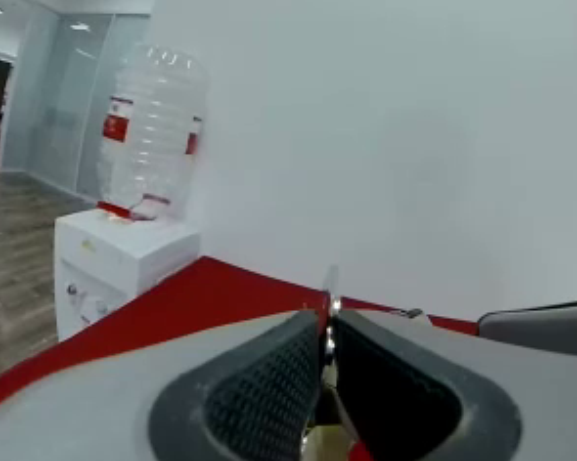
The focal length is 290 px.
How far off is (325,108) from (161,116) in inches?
17.13

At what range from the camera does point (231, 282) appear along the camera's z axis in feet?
2.70

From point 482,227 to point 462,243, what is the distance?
0.07m

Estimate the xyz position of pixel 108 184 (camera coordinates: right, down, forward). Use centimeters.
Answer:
(-45.7, -10.0, 69.5)

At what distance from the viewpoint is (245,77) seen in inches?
31.30

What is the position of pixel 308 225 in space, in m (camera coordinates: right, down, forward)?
(0.055, -0.013, 0.842)

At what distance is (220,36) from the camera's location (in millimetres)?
787

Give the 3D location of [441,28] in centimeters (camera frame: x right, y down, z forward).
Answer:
(43.4, -56.9, 64.4)

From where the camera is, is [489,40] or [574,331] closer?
[574,331]

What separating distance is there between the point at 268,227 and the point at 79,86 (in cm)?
406.7

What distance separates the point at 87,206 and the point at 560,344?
414.2 centimetres

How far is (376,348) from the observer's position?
88 mm

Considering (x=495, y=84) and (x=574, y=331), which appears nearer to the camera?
(x=574, y=331)

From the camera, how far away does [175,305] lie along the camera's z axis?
0.66 meters

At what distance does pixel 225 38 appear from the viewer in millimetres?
785

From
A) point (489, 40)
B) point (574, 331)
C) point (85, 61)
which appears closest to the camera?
point (574, 331)

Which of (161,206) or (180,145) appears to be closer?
(180,145)

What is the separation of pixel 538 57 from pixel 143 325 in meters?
1.23

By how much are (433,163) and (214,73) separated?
2.315 ft

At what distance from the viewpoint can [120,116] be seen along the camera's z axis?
630mm

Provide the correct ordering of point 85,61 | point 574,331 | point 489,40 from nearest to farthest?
1. point 574,331
2. point 489,40
3. point 85,61

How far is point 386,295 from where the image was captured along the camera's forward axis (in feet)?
2.73

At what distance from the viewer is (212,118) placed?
0.84 m
